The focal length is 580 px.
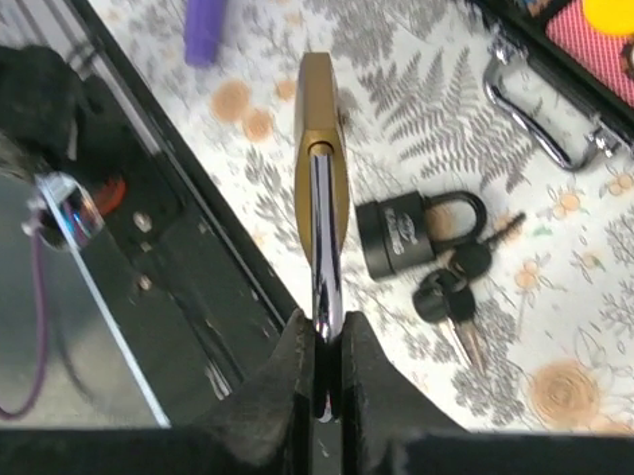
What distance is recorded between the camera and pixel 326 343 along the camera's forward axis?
0.388 feet

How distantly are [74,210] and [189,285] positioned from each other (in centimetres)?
16.0

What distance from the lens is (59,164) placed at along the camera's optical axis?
19.09 inches

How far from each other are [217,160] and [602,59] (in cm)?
30.9

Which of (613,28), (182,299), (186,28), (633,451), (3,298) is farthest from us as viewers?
(3,298)

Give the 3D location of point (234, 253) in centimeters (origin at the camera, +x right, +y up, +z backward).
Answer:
(-6.7, -1.4, -48.1)

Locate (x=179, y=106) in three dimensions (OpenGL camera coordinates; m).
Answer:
(-0.126, 0.120, -0.543)

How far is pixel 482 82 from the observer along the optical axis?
418mm

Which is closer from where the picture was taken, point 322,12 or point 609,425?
point 609,425

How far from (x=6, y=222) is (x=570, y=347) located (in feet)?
1.77

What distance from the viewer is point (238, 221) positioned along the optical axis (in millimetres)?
489

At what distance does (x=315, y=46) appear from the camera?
49.9 cm

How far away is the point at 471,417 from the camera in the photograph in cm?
38.0

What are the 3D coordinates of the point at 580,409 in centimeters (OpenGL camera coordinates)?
(16.5, -10.8, -35.6)

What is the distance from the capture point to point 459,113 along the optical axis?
433 mm

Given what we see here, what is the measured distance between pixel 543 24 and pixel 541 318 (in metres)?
0.20

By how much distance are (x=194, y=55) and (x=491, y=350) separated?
35.5 centimetres

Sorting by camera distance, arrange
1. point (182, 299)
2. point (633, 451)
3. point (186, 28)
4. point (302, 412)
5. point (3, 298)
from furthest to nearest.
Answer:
1. point (3, 298)
2. point (186, 28)
3. point (182, 299)
4. point (302, 412)
5. point (633, 451)

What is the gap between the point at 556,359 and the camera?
1.206ft

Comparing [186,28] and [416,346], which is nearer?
[416,346]

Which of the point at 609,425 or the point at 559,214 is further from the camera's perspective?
the point at 559,214

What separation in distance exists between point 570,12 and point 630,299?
197 millimetres

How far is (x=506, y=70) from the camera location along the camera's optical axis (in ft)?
1.40
